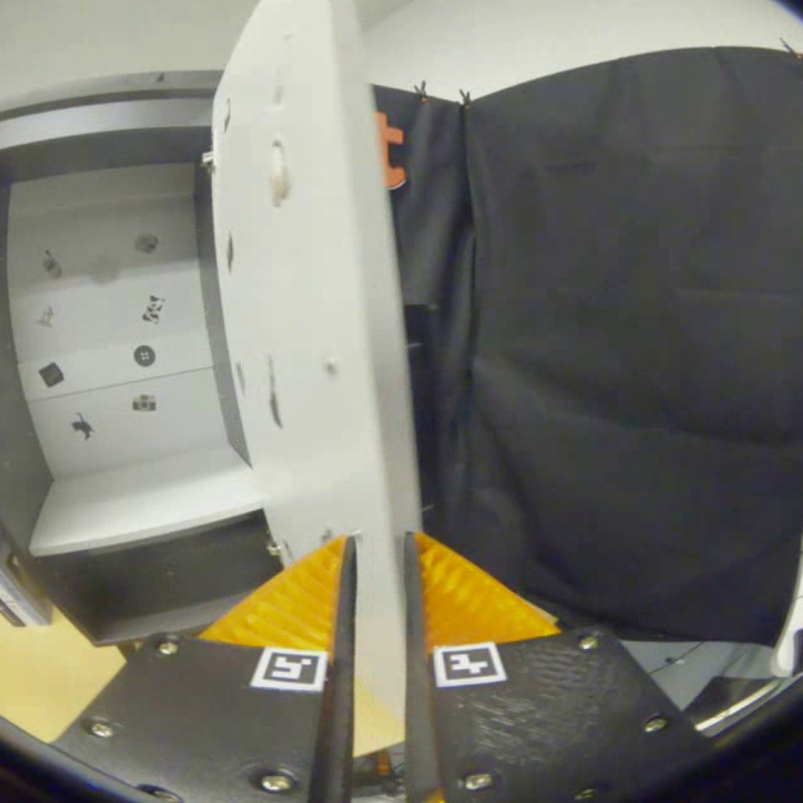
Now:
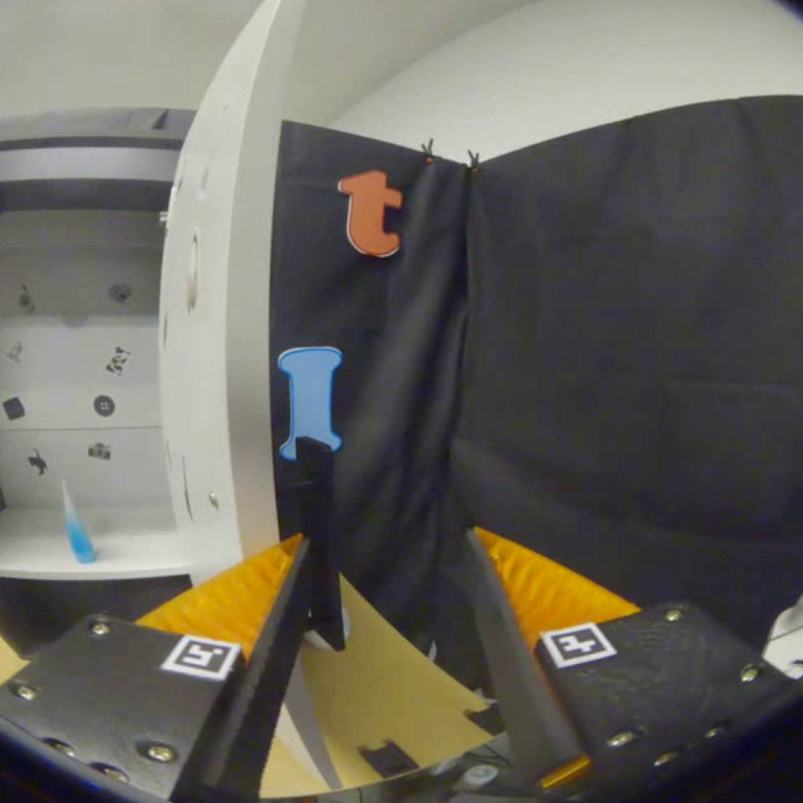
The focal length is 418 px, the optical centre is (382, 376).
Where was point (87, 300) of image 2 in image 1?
[114, 255]
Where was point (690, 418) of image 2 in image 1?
[697, 324]
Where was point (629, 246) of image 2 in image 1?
[626, 172]
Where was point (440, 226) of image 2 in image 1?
[441, 159]
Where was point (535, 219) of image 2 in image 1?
[533, 150]
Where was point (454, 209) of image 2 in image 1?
[453, 144]
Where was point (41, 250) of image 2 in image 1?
[57, 209]
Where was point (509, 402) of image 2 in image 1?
[524, 320]
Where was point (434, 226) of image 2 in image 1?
[435, 159]
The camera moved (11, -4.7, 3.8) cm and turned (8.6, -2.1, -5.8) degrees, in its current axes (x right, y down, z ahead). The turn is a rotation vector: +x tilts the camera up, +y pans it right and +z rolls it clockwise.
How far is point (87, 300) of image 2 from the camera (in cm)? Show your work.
In image 1: (114, 255)
Lens distortion: too large to triangulate
Depth by eye ≈ 61.9 cm
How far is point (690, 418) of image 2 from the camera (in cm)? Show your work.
In image 1: (697, 324)
Lens distortion: too large to triangulate
Depth by eye ≈ 66.5 cm
